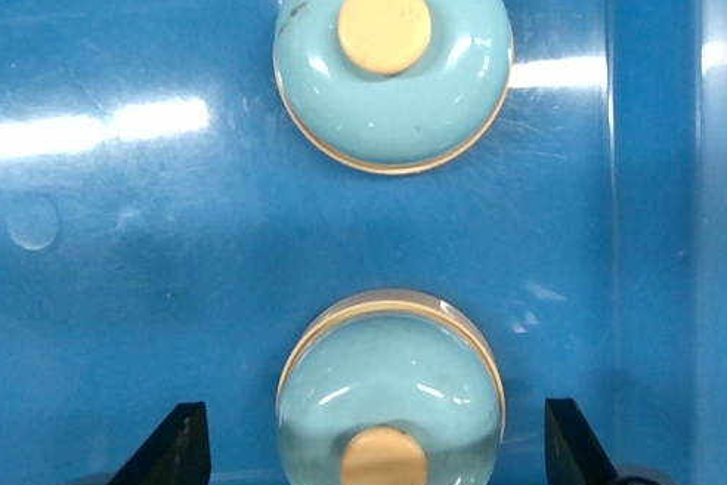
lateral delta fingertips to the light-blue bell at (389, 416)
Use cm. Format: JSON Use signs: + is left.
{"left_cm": -0.5}
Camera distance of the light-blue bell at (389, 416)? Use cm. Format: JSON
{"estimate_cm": 13.1}
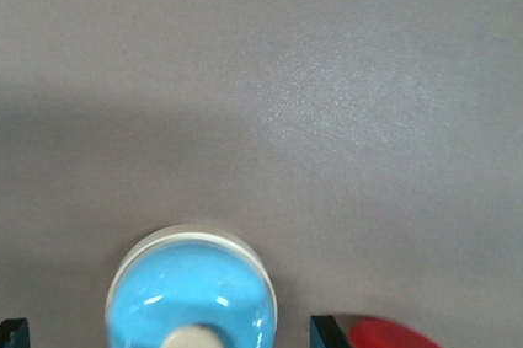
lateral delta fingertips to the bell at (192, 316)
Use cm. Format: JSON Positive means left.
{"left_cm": -0.8}
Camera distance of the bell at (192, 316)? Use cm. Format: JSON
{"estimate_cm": 14.6}
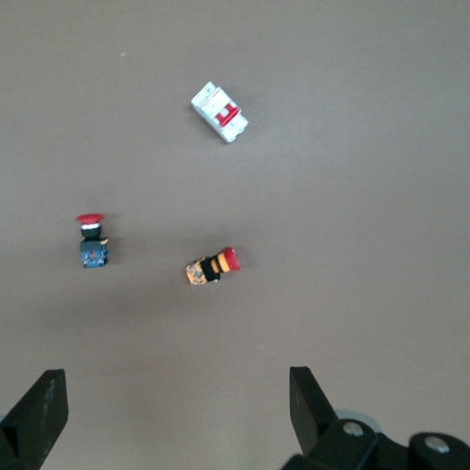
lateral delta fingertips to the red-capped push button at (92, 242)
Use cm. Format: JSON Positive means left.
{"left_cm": 14.9}
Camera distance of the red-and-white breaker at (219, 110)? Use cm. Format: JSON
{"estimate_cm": 49.2}
